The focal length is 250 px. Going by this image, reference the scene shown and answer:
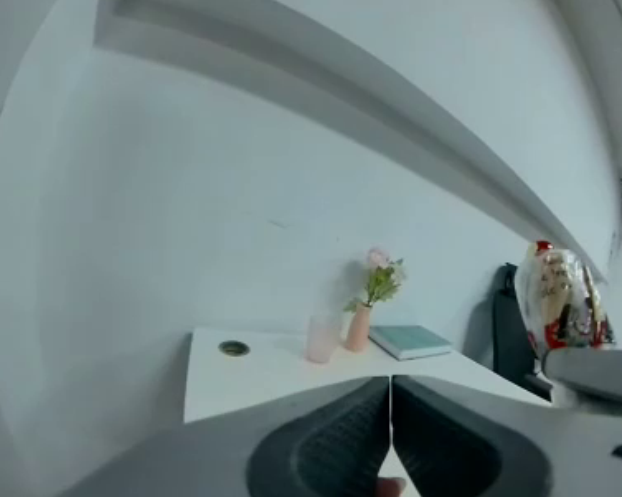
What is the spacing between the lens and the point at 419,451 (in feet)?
0.24

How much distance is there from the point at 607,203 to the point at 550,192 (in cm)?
243.9

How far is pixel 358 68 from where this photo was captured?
0.57 metres

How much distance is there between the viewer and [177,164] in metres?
0.57

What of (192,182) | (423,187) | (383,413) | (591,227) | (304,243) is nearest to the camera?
(383,413)

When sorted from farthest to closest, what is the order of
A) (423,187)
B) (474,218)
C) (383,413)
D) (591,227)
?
1. (591,227)
2. (474,218)
3. (423,187)
4. (383,413)

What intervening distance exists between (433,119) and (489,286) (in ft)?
2.88

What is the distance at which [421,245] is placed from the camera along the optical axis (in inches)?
32.70

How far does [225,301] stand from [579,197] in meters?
2.26

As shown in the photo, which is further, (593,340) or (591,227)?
(591,227)

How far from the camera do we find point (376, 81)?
59.5cm

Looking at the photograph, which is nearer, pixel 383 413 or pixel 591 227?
pixel 383 413

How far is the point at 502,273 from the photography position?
3.456ft

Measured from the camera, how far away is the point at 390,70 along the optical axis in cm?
52.6

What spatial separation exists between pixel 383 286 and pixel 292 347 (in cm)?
28.8

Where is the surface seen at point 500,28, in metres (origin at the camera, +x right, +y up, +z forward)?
(0.711, 0.948, 0.627)

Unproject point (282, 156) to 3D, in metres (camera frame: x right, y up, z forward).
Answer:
(-0.078, 0.237, 0.639)

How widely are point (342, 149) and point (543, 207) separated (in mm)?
1141

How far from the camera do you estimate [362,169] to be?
0.71m

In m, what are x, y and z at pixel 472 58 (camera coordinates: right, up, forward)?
(0.502, 0.665, 0.600)

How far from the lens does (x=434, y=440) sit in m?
0.07

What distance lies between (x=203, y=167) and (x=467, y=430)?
0.66m
